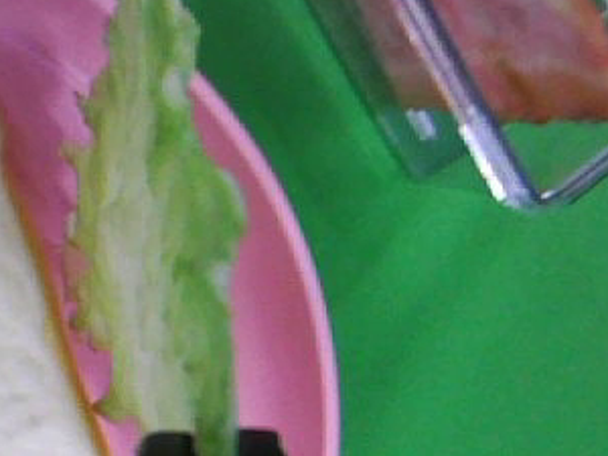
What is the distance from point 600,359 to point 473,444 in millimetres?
45

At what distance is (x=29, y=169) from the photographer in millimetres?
200

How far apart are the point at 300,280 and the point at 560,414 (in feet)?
0.33

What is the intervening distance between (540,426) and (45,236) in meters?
0.14

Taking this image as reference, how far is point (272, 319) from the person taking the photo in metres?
0.21

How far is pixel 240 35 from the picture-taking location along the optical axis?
235mm

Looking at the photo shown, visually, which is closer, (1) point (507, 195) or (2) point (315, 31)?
(1) point (507, 195)

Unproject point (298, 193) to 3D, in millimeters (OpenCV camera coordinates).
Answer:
(-1, -8, 242)

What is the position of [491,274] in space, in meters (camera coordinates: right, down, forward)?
(0.048, 0.012, 0.265)

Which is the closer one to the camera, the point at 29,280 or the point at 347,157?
the point at 29,280

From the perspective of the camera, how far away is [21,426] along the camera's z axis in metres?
0.18

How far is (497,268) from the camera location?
26.6 centimetres

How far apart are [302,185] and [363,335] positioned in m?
0.04

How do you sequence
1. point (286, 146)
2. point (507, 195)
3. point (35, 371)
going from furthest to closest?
point (286, 146), point (507, 195), point (35, 371)

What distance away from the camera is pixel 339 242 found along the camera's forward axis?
0.25 meters

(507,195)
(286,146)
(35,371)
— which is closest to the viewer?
(35,371)

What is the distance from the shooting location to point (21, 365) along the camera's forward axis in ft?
0.60

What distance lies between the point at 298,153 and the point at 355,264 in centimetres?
3.1

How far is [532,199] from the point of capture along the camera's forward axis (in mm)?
215

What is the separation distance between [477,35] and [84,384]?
10.0 centimetres

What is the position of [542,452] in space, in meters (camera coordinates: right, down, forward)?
(0.062, 0.059, 0.272)

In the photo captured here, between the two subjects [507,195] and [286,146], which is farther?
[286,146]

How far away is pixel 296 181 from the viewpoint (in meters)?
0.24
